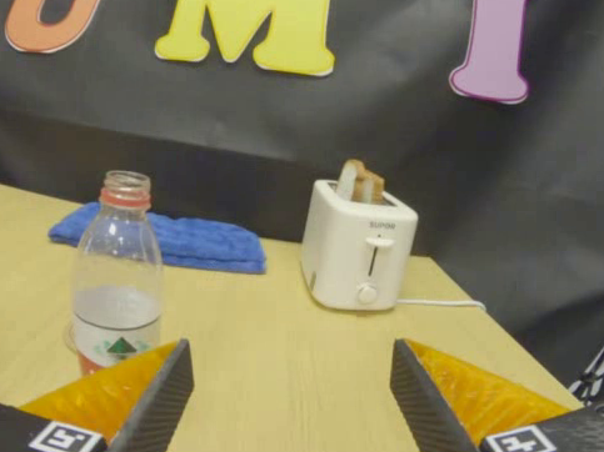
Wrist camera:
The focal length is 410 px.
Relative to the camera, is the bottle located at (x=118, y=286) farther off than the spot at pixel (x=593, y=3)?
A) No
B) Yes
A) No
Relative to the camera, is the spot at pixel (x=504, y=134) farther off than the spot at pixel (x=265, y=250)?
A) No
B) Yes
A) No
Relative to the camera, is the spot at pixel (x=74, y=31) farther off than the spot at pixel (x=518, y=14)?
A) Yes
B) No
A) Yes
